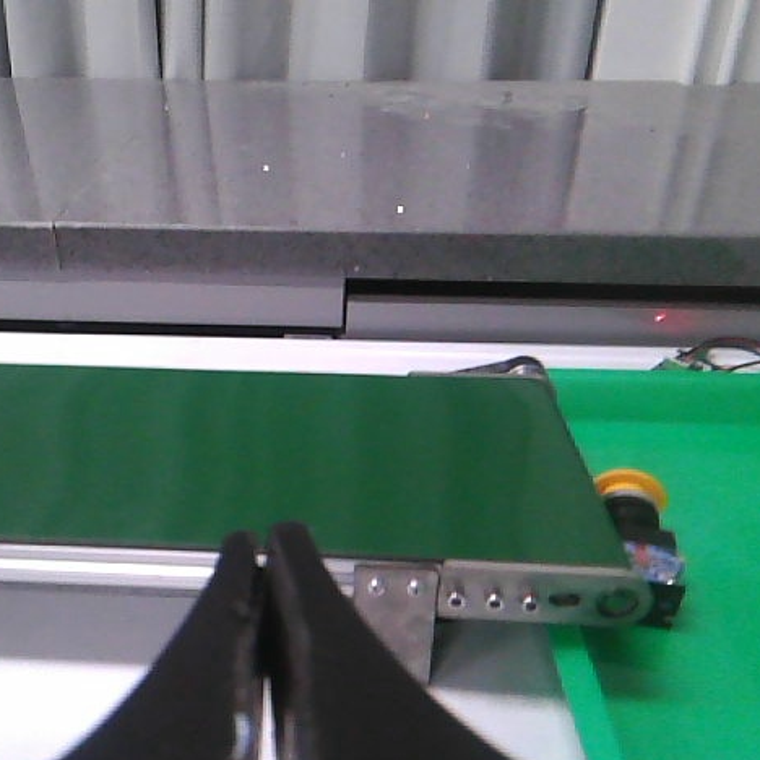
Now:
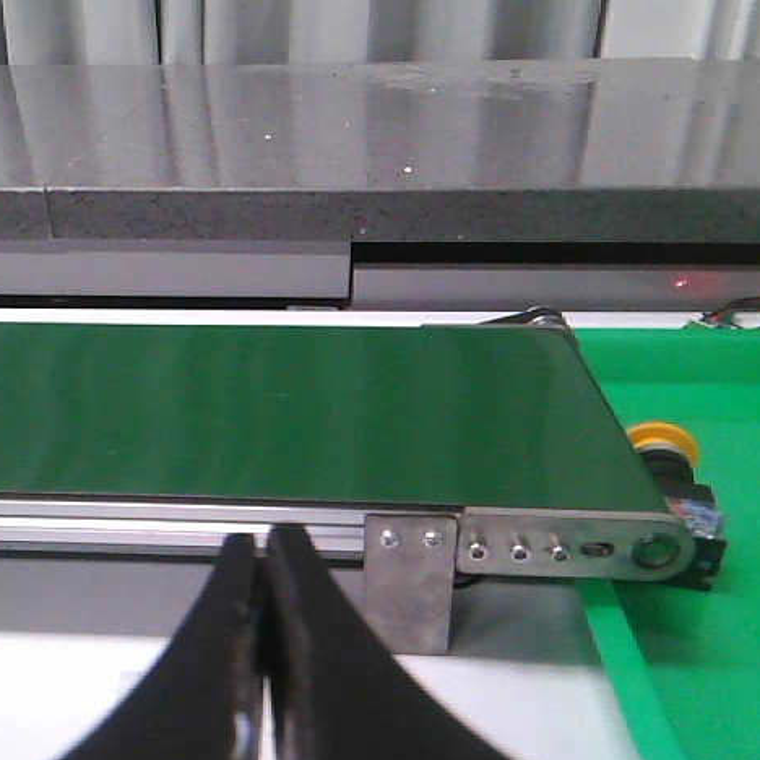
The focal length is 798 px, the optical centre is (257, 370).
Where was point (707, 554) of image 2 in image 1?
[667, 597]
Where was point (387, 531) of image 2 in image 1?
[374, 581]
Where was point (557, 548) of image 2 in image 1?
[528, 598]
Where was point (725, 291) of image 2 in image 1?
[701, 327]
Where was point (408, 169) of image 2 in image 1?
[400, 208]
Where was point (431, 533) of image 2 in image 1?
[414, 583]
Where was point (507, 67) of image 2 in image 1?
[500, 89]
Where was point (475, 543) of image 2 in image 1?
[453, 592]
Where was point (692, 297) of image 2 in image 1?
[670, 333]
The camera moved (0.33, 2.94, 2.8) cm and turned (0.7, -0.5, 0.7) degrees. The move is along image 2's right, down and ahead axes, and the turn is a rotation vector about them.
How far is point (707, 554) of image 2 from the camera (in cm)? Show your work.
Same point in image 1: (667, 597)
Lens distortion: small
With the camera's turn undone = (667, 597) rotated by (-0.7, 0.5, -0.7) degrees = (680, 604)
Disparity in y = 604 - 554 = 50 px
Pixels from centre = 604 - 370 = 234 px
Depth = (focal length × move down - pixels from centre × move ahead) / disparity = (798 × 2.94 - 234 × 2.8) / 50 = (2346.12 - 655.2) / 50 = 1690.92 / 50 = 33.8 cm
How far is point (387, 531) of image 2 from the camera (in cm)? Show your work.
Same point in image 1: (374, 581)
Lens distortion: small
With the camera's turn undone = (374, 581) rotated by (-0.7, 0.5, -0.7) degrees = (384, 590)
Disparity in y = 590 - 531 = 59 px
Pixels from centre = 590 - 370 = 220 px
Depth = (focal length × move down - pixels from centre × move ahead) / disparity = (798 × 2.94 - 220 × 2.8) / 59 = (2346.12 - 616) / 59 = 1730.12 / 59 = 29.3 cm
